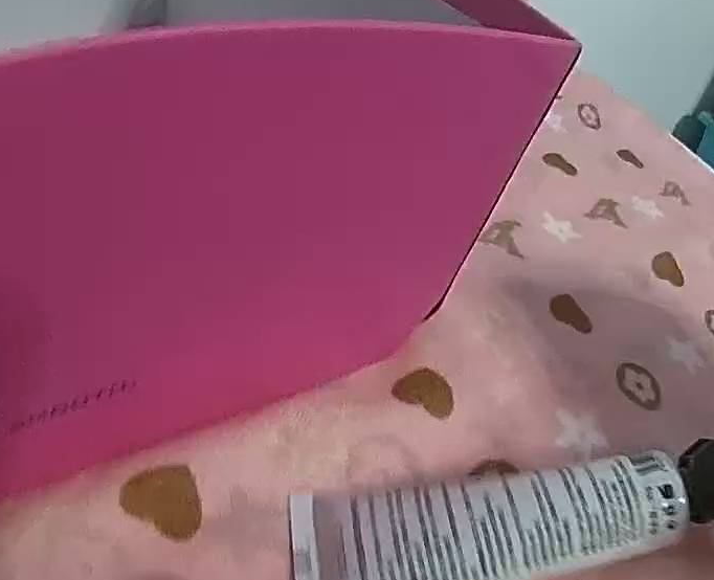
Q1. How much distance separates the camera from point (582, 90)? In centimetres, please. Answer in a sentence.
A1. Point (582, 90) has a depth from the camera of 40.3 centimetres.

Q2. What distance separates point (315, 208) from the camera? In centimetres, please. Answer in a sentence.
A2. Point (315, 208) has a depth from the camera of 12.1 centimetres.

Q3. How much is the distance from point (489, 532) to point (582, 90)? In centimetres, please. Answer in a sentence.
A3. distance from point (489, 532) to point (582, 90) is roughly 34.9 centimetres

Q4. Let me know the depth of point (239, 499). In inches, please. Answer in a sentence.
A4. From where the picture was taken, point (239, 499) is about 5.7 inches away.

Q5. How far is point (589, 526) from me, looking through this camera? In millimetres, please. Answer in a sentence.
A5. Measured from the camera, point (589, 526) is 132 millimetres away.

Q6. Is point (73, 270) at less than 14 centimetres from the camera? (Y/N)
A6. Y.

